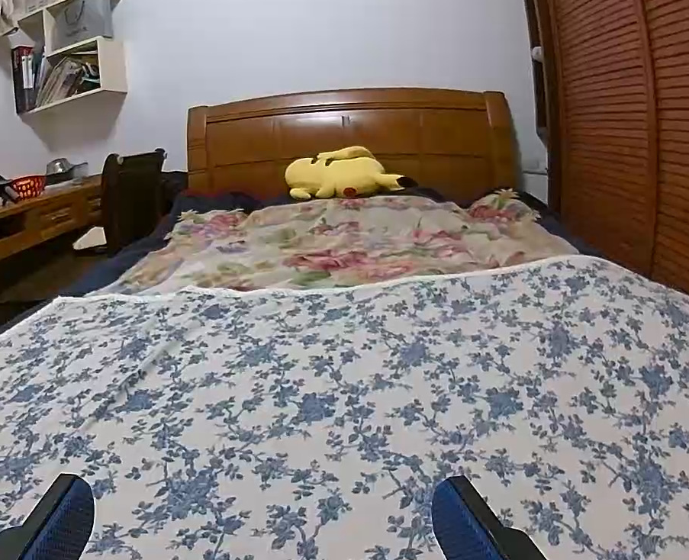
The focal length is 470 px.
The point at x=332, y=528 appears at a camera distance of 330 millimetres.
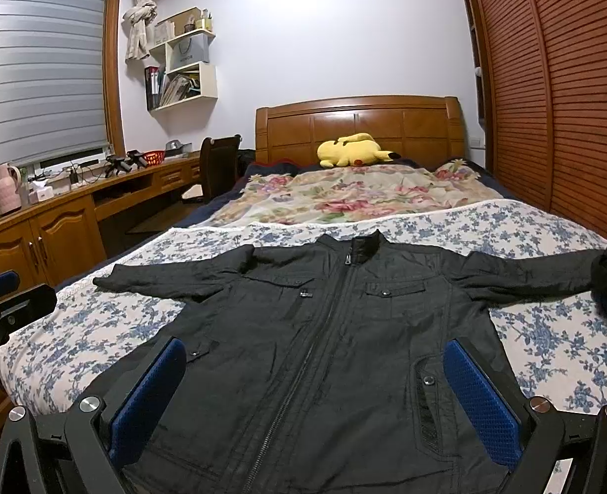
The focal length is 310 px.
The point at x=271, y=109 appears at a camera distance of 1956 millimetres.
